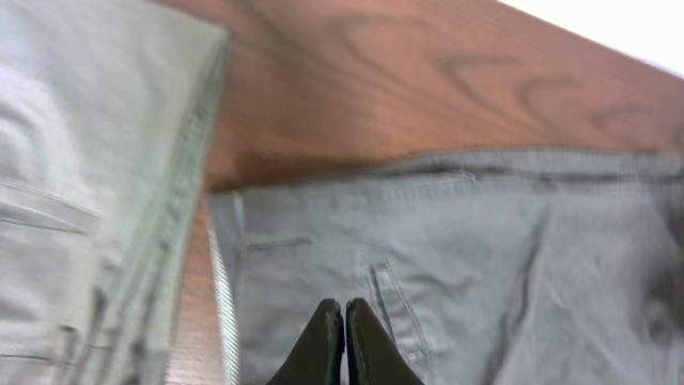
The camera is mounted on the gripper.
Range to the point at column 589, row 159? approx. 0.376 m
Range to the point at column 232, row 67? approx. 0.267 m
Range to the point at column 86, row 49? approx. 0.211 m
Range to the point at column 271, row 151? approx. 0.267 m
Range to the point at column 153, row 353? approx. 0.217 m
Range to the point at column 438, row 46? approx. 0.336 m
